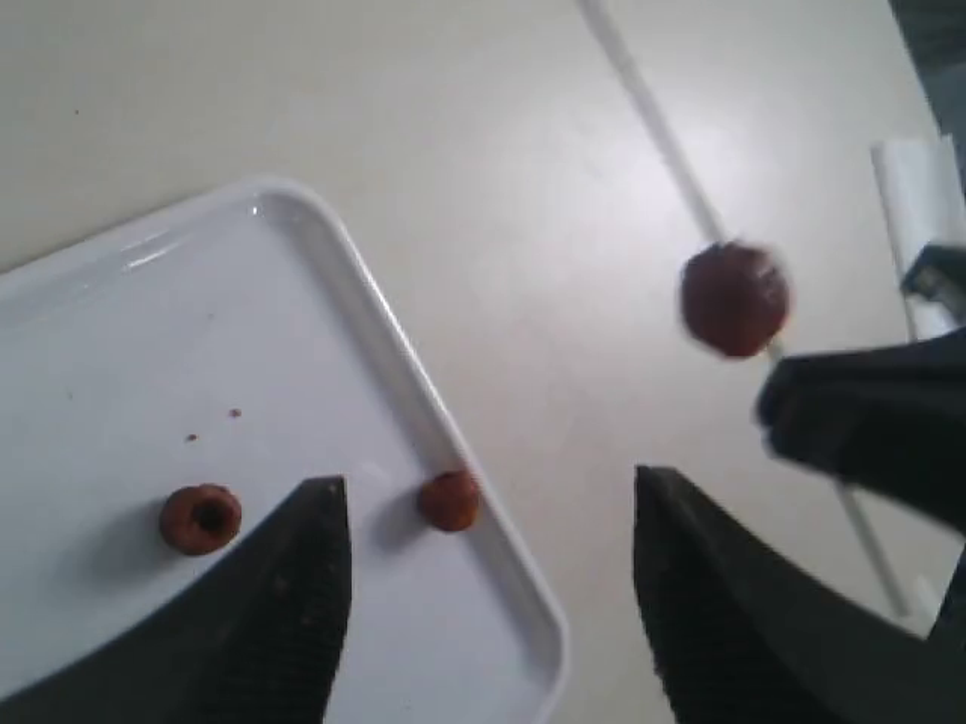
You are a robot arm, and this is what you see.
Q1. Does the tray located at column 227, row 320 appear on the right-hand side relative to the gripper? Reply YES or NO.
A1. NO

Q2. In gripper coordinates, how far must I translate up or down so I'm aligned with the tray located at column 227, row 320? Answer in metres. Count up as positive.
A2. -0.023

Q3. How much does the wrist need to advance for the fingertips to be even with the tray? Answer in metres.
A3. 0.159

